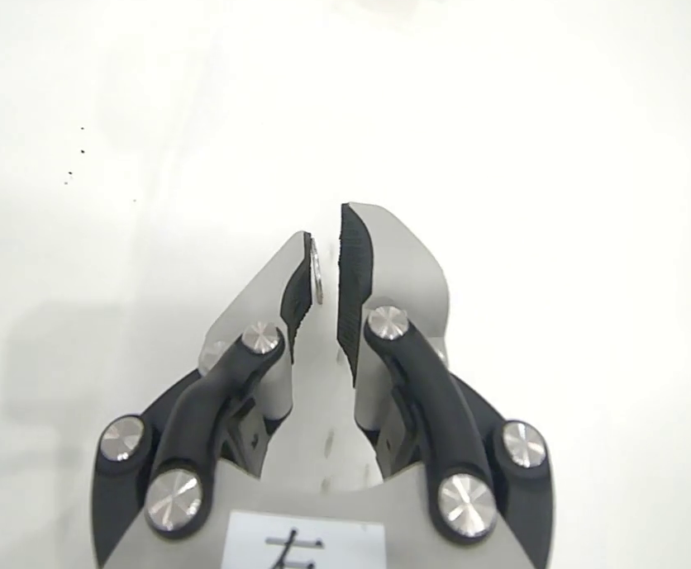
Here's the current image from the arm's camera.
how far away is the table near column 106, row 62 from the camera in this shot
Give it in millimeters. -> roughly 146 millimeters
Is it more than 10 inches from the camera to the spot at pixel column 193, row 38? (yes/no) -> no
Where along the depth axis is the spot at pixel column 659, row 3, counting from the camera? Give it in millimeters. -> roughly 241 millimeters
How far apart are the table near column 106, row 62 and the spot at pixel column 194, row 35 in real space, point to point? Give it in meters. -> roughly 0.041 meters
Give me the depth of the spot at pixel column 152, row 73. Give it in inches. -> roughly 5.9 inches
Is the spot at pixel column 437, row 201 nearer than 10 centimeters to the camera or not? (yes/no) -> no
